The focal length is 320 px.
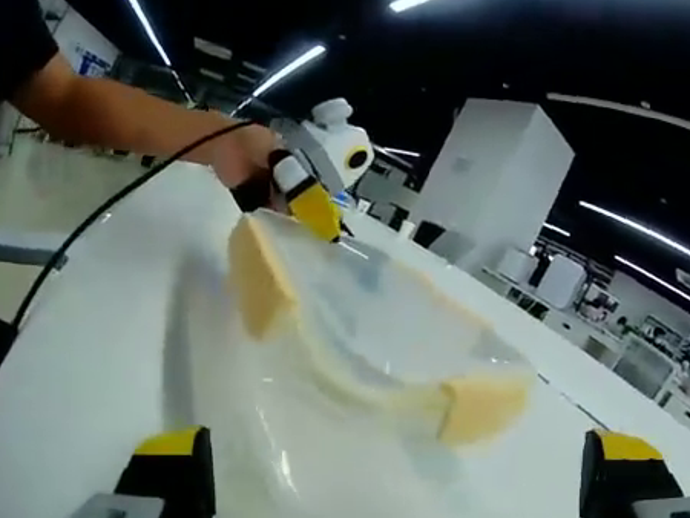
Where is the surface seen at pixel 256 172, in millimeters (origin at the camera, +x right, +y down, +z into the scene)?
(-88, -85, 302)

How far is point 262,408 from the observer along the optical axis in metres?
0.163

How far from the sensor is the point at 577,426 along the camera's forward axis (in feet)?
0.876

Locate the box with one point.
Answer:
[365,328]

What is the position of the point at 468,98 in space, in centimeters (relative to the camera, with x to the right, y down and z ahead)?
(146.7, -209.1, 355.0)

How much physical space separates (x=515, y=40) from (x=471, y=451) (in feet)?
10.429

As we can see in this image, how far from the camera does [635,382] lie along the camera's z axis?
1.304 meters

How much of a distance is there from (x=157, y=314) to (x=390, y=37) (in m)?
3.960

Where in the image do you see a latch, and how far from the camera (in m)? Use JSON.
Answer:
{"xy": [483, 406], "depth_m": 0.099}

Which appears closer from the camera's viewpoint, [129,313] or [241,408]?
[241,408]

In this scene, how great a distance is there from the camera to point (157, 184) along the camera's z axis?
1.804 ft

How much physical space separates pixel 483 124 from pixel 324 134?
3.601 meters

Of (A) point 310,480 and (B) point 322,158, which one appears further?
(B) point 322,158

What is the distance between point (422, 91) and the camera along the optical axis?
158.86 inches

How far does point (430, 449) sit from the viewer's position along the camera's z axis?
0.174 metres

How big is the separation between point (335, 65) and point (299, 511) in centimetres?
522.3

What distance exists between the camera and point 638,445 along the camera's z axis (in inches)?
2.20

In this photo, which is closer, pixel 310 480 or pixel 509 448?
pixel 310 480

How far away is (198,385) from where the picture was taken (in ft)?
0.515
